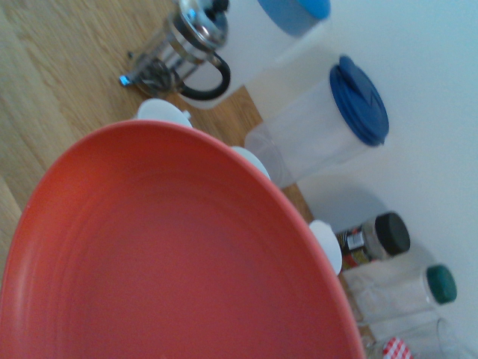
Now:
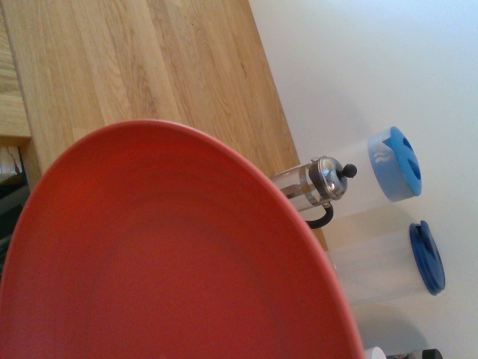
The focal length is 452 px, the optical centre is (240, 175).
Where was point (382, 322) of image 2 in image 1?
[336, 193]
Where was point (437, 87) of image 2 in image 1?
out of view
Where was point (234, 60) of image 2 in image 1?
out of view
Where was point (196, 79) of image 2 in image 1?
out of view
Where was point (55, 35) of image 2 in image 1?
out of view
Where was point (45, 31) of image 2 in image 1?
out of view
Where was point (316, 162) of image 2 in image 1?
[177, 4]
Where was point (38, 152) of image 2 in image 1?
out of view
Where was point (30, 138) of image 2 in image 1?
out of view
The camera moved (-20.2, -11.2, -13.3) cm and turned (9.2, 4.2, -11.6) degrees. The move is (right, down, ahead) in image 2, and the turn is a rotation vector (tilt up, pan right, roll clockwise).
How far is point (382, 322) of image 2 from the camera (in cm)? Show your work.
In image 1: (336, 193)
Lens distortion: small
Without the rotation = (336, 193) rotated by (-9.2, -4.2, 11.6) degrees = (291, 282)
Parallax in x = 291 - 382 = -91 px
Pixels from centre = 291 - 240 = 51 px
Depth = (focal length × move right - pixels from centre × move ahead) / parallax = (452 × (-20.2) - 51 × (-13.3)) / (-91) = (-9130.4 - (-678.3)) / (-91) = -8452.1 / (-91) = 92.9 cm
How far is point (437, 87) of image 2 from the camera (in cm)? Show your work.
In image 1: out of view, so can't triangulate
Estimated depth ≈ 84.2 cm
